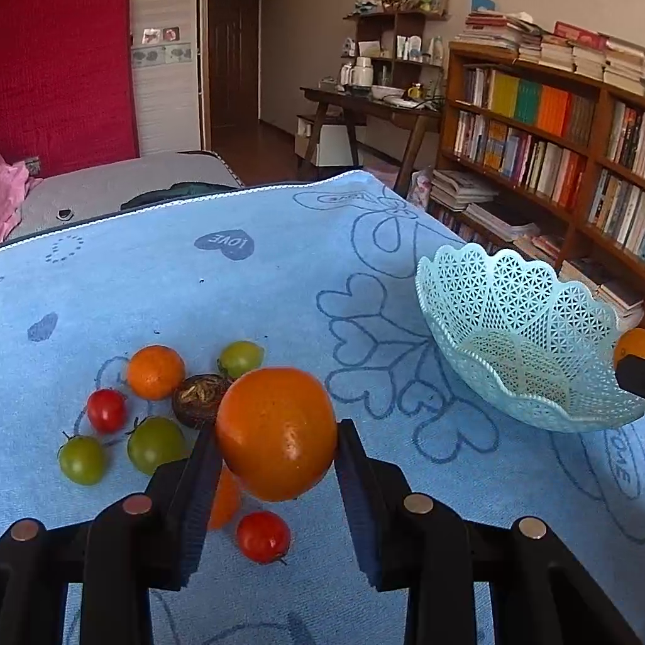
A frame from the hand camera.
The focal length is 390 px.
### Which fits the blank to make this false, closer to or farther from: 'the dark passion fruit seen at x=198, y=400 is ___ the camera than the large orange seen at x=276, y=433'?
closer to

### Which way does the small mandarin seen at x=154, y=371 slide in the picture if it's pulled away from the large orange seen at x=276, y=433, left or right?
left

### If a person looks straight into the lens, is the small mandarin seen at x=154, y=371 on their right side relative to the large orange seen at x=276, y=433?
yes

